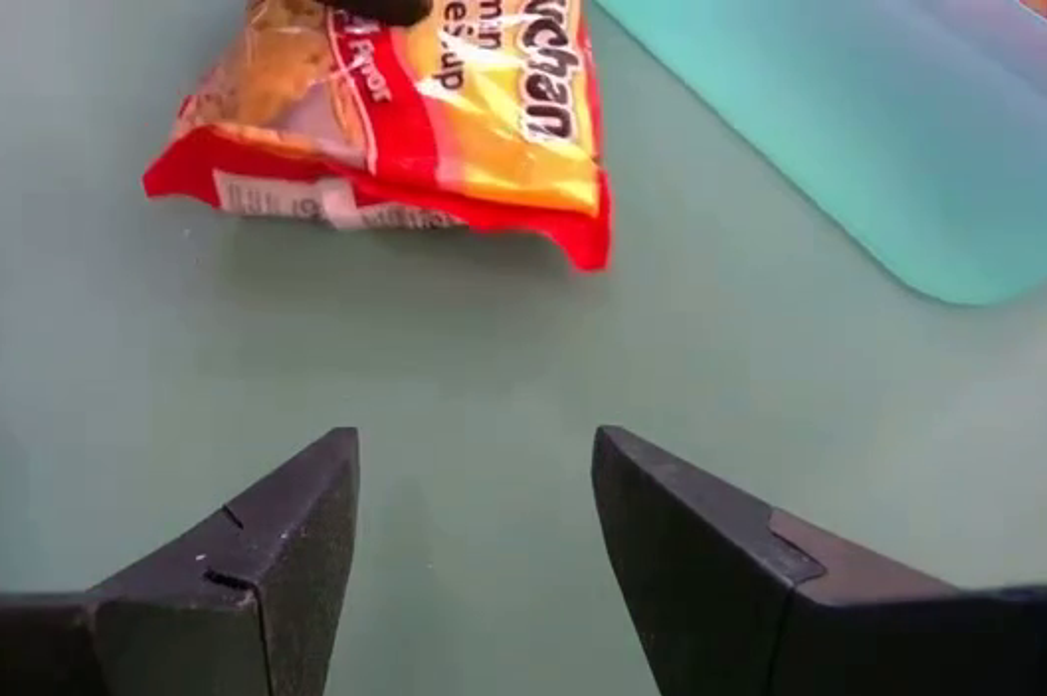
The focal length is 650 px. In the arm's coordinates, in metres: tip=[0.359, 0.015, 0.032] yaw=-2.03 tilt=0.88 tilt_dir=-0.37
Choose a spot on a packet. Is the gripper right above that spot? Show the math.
Packet: pixel (392, 109)
Spot straight below the gripper: (497, 529)
Offset right in the picture ~ -0.020 m
Offset up in the picture ~ 0.087 m
Picture right, in the arm's axes = (cos(yaw), sin(yaw)) = (cos(-2.03), sin(-2.03)) = (-0.443, -0.896)
Picture up, in the arm's axes = (-sin(yaw), cos(yaw)) = (0.896, -0.443)
Move = offset right * picture right + offset up * picture up = -0.020 * (-0.443, -0.896) + 0.087 * (0.896, -0.443) = (0.087, -0.021) m
Target = tip + move = (0.359, 0.015) + (0.087, -0.021) = (0.446, -0.006) m
Length of the move = sqrt(0.087**2 + (-0.021)**2) = 0.089 m
Lined up (within 0.02 m)? 0.089 >= 0.02, so no
